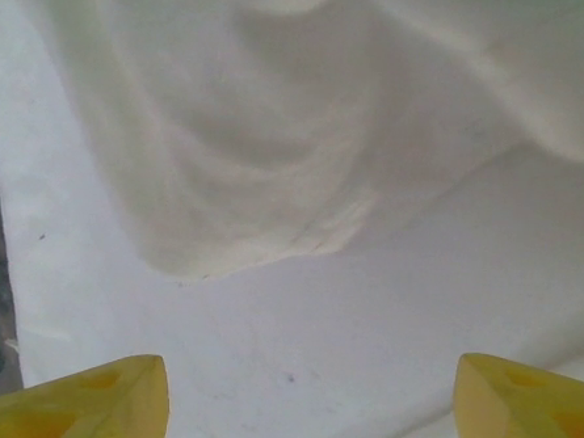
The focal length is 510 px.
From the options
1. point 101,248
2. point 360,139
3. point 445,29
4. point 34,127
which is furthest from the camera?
point 101,248

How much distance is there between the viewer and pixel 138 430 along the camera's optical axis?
0.274ft

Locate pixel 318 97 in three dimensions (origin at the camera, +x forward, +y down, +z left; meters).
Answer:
(0.118, -0.028, -0.006)

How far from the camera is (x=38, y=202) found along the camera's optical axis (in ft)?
0.728

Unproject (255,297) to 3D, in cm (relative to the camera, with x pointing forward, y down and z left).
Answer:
(17.9, 2.7, 1.2)

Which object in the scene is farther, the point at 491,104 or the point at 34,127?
the point at 34,127

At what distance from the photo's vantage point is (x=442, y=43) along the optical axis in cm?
9.6

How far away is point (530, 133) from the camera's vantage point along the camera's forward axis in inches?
3.82

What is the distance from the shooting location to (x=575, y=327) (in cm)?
11.7

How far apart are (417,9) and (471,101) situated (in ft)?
0.069

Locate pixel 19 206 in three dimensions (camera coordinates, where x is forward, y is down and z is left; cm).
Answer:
(23.1, -0.6, 12.1)

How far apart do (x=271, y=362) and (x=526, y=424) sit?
0.139m

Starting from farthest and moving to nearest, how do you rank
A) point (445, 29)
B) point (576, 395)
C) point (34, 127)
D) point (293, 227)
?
point (34, 127), point (293, 227), point (445, 29), point (576, 395)

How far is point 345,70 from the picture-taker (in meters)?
0.111

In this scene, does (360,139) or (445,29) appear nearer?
(445,29)

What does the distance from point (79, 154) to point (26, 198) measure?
2.15 inches

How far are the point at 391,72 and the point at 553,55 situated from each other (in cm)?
3.1

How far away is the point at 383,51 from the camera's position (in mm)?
103

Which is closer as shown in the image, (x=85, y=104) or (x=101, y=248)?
(x=85, y=104)

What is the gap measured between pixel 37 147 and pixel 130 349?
117 millimetres

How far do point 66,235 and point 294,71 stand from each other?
15.4cm

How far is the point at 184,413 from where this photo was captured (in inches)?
10.85

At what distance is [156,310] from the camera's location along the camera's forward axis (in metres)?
0.225
